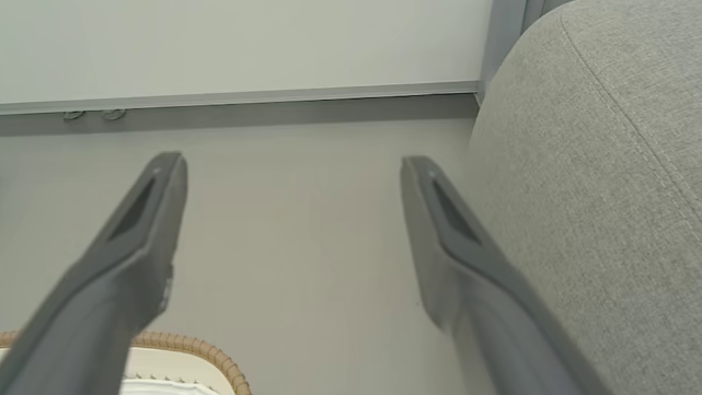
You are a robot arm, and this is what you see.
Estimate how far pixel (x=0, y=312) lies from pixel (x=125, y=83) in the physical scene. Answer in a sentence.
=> The Euclidean distance from pixel (x=125, y=83) to pixel (x=0, y=312) measures 33.6 cm.
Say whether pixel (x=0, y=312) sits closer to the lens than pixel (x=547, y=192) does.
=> nope
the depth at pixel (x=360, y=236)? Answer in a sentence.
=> From the viewpoint of this photo, pixel (x=360, y=236) is 67.2 cm away.
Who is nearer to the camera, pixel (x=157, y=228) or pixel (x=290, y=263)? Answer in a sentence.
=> Of pixel (x=157, y=228) and pixel (x=290, y=263), the camera is closer to pixel (x=157, y=228).
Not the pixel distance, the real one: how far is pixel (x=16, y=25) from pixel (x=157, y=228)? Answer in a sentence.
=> The distance of pixel (x=16, y=25) from pixel (x=157, y=228) is about 72.9 cm.
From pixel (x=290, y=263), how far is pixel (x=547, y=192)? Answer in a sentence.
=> The 3D distance between pixel (x=290, y=263) and pixel (x=547, y=192) comes to 35.6 cm.
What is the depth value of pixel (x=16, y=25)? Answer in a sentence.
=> The depth at pixel (x=16, y=25) is 64.2 cm.
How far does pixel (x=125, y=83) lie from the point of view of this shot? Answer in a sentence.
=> In this image, the depth of pixel (x=125, y=83) is roughly 72.4 cm.
